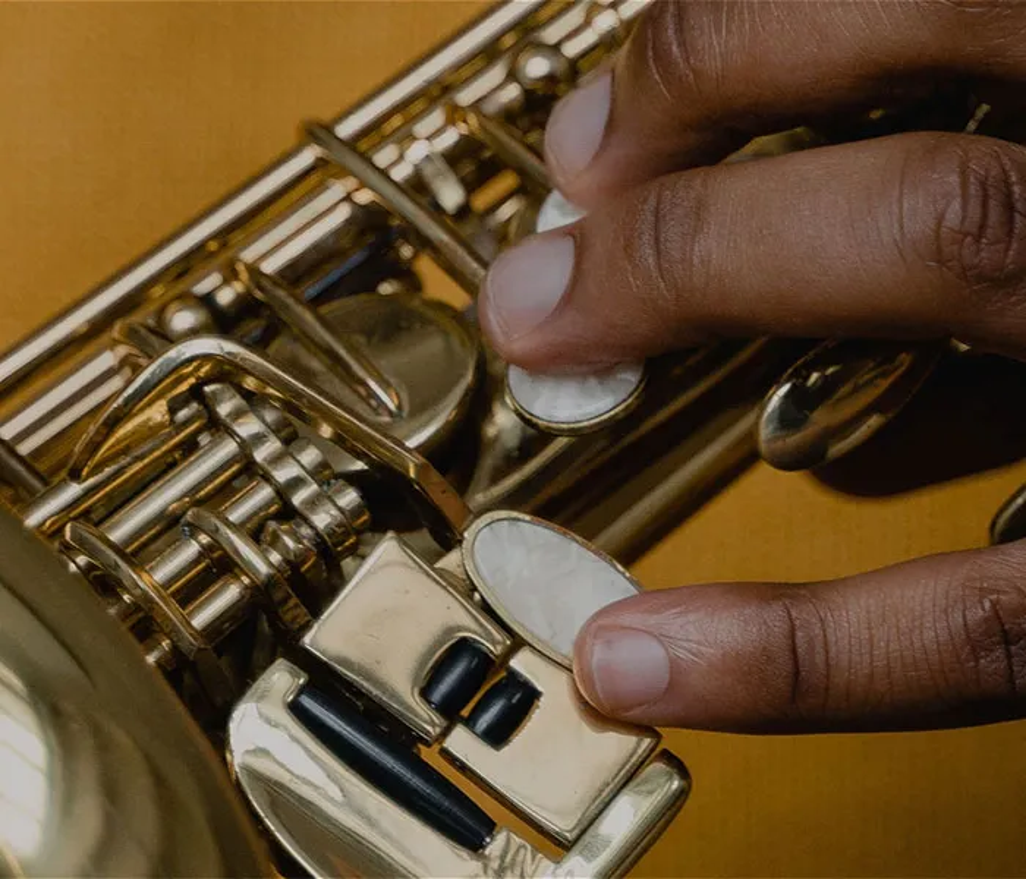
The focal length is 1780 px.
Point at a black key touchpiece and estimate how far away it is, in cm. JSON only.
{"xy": [393, 769], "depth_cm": 17.0}
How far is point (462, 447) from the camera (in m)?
0.200
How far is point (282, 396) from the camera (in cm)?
18.4
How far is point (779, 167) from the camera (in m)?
0.190
